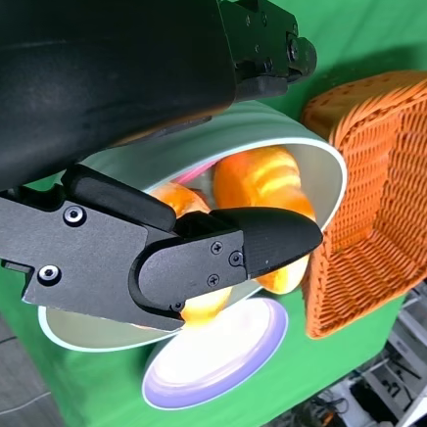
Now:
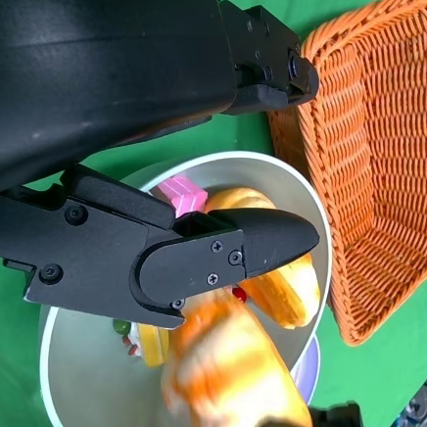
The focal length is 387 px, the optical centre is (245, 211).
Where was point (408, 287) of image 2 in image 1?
[378, 301]
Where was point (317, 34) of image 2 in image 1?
[359, 110]
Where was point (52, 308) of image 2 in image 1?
hidden
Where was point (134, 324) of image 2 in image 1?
hidden
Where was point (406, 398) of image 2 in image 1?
[353, 366]
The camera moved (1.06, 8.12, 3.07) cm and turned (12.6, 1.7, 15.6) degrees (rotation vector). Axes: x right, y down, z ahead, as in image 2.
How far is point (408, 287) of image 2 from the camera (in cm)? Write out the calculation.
Same point in image 1: (378, 301)
Lens distortion: small
Corrected for the turn = (378, 301) rotated by (-12.6, -1.7, -15.6) degrees = (406, 353)
Parallax in y = 353 - 287 = 66 px
Pixels from centre = 353 - 211 = 142 px
Depth = (focal length * move down - pixels from centre * move ahead) / parallax = (387 * 8.12 - 142 * 3.07) / 66 = (3142.44 - 435.94) / 66 = 2706.5 / 66 = 41.0 cm
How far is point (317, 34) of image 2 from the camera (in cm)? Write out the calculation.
Same point in image 1: (359, 110)
Lens distortion: small
Corrected for the turn = (359, 110) rotated by (-12.6, -1.7, -15.6) degrees = (324, 173)
Parallax in y = 173 - 34 = 139 px
Pixels from centre = 173 - 211 = -38 px
Depth = (focal length * move down - pixels from centre * move ahead) / parallax = (387 * 8.12 - (-38) * 3.07) / 139 = (3142.44 - (-116.66)) / 139 = 3259.1 / 139 = 23.4 cm
